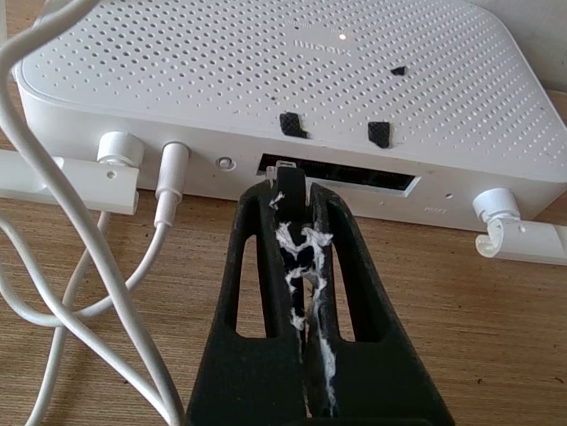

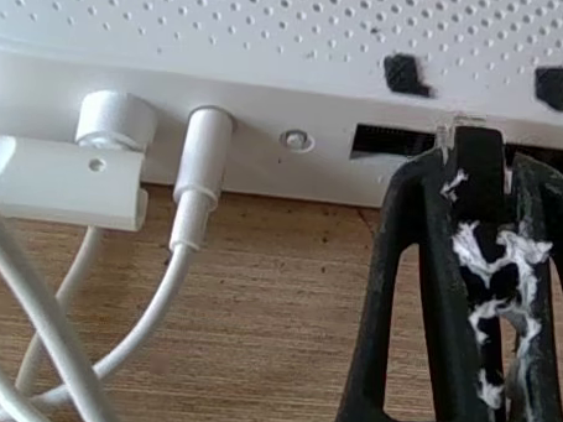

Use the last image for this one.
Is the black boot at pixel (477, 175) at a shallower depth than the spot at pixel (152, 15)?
Yes.
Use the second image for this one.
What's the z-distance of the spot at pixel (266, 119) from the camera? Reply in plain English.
It's 6.4 inches away.
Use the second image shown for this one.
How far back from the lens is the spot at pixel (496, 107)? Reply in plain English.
Around 6.1 inches.
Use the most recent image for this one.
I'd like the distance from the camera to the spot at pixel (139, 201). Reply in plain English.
6.0 inches or so.
